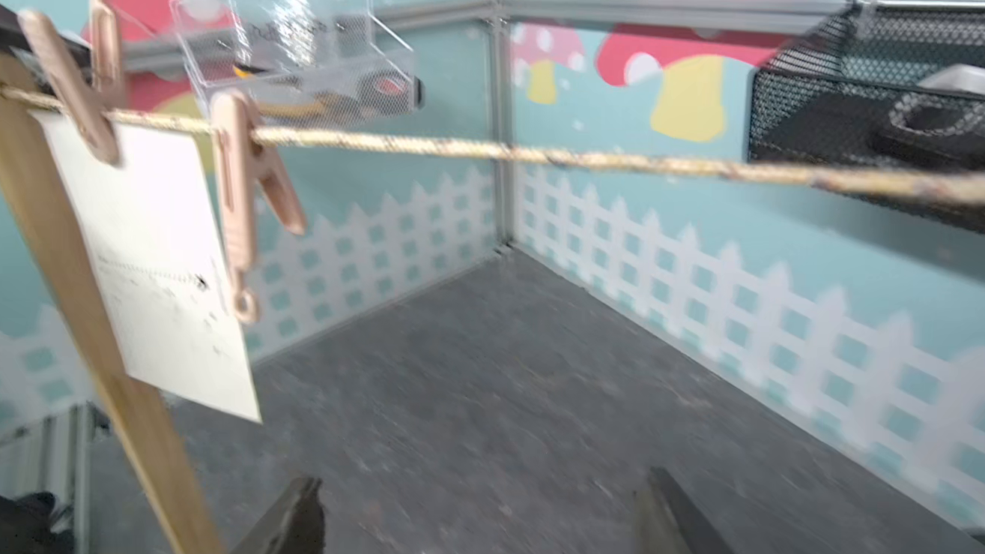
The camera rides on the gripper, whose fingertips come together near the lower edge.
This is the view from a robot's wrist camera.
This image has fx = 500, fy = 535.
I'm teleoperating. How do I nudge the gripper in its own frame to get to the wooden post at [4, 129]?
8.7 inches to the left, 0.8 inches up, 6.6 inches forward
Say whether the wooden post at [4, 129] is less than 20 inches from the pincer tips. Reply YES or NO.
YES
